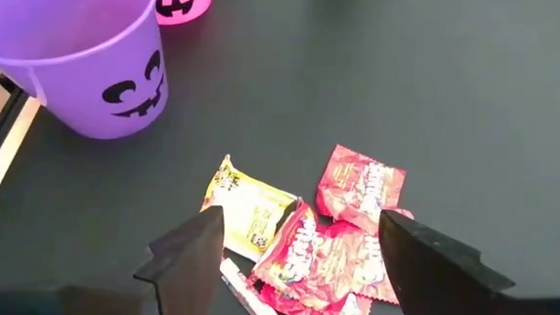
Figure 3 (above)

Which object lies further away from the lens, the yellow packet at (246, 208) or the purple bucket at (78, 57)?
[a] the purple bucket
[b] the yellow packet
b
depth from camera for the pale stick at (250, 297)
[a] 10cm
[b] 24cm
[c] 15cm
b
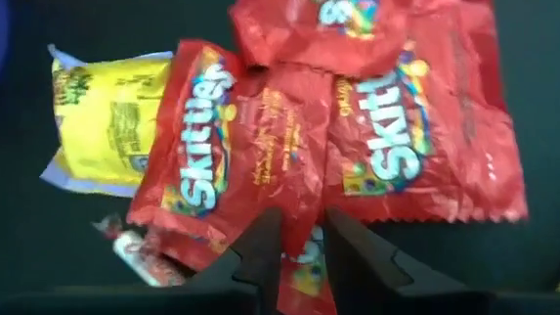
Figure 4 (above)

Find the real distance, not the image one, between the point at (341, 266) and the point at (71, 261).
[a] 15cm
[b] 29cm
a
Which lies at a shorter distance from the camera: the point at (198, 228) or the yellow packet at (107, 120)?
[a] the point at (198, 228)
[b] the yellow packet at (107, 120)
a
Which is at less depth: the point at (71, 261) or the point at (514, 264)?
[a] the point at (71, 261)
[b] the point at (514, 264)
b
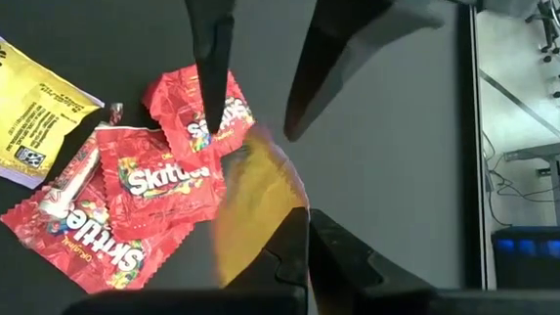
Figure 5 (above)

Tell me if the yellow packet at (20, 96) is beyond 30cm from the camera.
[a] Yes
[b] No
b
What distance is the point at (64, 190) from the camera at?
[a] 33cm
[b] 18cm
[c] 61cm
b
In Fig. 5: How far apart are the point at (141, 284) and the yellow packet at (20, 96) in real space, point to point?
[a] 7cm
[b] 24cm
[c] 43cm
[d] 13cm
d
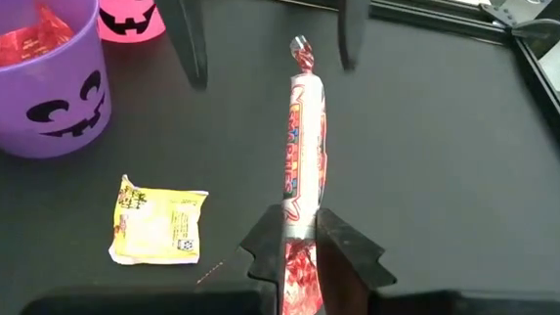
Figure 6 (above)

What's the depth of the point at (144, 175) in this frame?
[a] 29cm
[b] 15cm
a
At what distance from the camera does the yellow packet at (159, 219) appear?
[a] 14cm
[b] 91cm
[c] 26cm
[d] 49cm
c
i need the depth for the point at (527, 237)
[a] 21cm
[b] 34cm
b
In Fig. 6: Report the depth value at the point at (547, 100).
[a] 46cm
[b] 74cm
a
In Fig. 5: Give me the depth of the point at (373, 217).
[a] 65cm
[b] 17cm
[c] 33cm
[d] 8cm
c
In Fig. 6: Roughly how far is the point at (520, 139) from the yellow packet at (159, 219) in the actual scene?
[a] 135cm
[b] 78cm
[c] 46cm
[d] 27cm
c
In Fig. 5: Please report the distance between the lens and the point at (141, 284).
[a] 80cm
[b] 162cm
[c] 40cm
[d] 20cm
d
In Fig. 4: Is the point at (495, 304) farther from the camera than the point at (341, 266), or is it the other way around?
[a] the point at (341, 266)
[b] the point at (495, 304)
a
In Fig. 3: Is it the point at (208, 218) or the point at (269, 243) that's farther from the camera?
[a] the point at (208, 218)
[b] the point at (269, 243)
b
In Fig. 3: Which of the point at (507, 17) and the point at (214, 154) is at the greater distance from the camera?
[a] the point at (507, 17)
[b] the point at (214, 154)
a
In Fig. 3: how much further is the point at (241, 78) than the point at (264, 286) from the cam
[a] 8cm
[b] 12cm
b
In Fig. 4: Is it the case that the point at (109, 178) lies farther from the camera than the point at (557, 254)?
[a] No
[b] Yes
b
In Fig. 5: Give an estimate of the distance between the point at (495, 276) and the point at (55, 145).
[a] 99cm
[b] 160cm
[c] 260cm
c
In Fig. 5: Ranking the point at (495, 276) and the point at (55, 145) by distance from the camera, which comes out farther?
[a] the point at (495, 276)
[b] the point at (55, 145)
a
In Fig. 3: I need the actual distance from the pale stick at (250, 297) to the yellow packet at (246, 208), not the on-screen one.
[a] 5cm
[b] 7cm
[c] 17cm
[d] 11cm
b
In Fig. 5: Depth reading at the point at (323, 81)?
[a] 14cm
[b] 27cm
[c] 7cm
a
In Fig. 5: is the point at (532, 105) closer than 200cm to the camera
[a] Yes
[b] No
b
